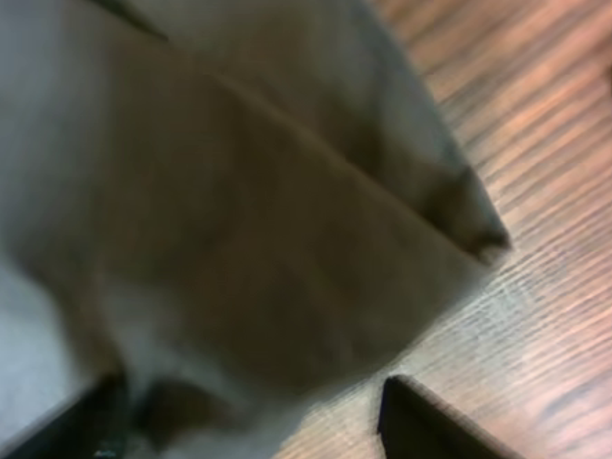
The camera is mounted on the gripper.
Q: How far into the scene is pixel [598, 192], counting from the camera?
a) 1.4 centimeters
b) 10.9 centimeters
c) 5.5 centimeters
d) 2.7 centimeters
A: b
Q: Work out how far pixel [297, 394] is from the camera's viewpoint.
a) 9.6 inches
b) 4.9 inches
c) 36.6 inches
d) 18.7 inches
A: b
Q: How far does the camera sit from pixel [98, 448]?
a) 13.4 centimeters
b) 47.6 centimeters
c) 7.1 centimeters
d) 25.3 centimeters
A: c
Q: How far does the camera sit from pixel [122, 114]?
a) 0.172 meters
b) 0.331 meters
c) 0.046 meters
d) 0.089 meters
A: d
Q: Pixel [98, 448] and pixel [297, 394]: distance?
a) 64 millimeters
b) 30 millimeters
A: a
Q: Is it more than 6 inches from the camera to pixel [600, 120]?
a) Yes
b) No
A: b
